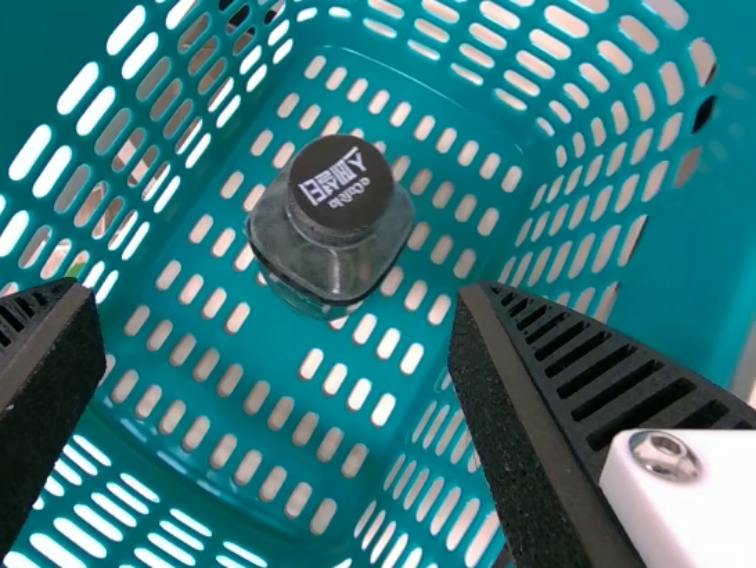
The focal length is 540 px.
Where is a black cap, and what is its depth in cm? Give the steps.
Pixel: (338, 175)
Edge pixels: (290, 187), (392, 187)
Span in pixels = 392 - 290 = 102 px
Real span ≈ 3.8 cm
Depth = focal length * real span / span in pixels = 540 * 3.8 / 102 = 20.1 cm
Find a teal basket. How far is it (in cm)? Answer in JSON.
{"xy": [86, 119], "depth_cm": 24.3}
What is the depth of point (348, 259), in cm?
22.1
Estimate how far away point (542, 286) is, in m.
0.28
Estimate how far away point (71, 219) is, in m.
0.27
